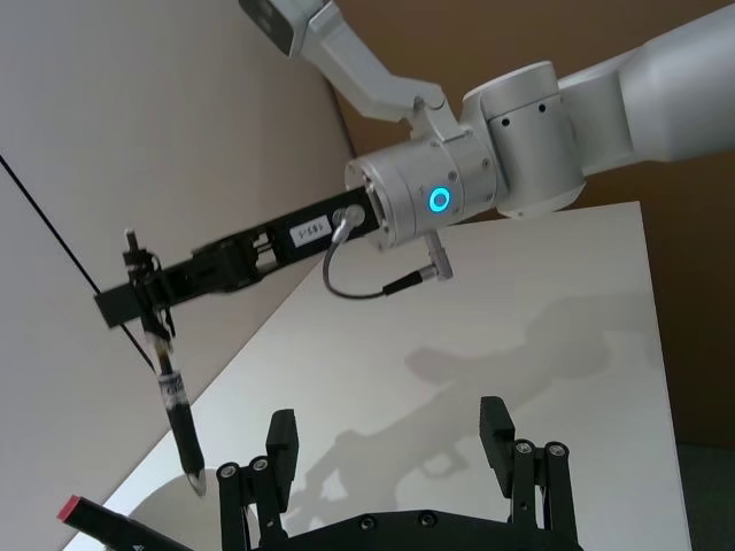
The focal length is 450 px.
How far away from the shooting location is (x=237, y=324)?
66.5 cm

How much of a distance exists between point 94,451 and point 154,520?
0.247 meters

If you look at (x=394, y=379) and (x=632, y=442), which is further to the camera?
(x=394, y=379)

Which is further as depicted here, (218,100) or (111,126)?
(218,100)

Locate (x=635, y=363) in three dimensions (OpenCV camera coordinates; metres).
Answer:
(0.257, 0.082, 0.428)

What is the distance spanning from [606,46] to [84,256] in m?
0.684

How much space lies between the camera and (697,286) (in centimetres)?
72.0

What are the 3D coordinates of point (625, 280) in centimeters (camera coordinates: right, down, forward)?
(30.8, 0.4, 53.3)

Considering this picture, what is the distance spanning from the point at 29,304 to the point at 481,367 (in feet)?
1.493

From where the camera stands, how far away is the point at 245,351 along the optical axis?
58.7cm

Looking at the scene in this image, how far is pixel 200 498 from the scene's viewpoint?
32.3 centimetres

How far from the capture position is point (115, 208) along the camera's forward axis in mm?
517

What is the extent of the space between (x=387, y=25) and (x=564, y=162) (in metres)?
0.528

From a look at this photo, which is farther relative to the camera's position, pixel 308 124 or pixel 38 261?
pixel 308 124

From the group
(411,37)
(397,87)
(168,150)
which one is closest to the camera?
(397,87)

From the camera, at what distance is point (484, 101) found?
0.882 ft

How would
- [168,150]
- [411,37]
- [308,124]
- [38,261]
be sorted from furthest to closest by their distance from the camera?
[308,124]
[411,37]
[168,150]
[38,261]

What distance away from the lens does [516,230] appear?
0.693 meters

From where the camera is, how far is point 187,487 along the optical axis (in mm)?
318

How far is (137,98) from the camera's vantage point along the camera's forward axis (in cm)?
53.6

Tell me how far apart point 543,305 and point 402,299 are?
176 millimetres

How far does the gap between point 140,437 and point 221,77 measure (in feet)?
1.636

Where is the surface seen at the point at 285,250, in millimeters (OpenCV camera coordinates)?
(-42, -14, 232)
